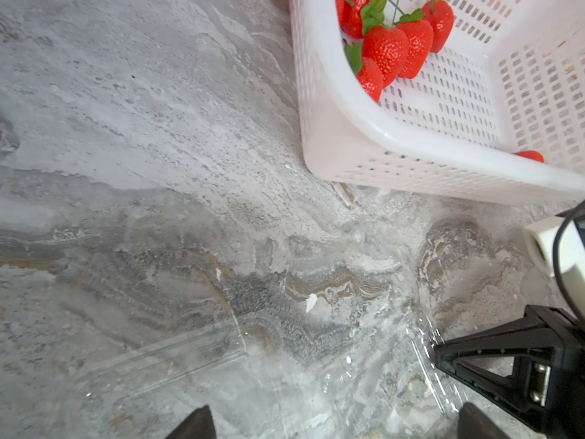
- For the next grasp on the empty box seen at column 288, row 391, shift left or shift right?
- Left
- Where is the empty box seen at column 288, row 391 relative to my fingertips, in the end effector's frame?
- Left by 2.8 cm / down by 5.9 cm / forward by 5.7 cm
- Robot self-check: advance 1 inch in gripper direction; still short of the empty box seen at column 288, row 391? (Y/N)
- Y
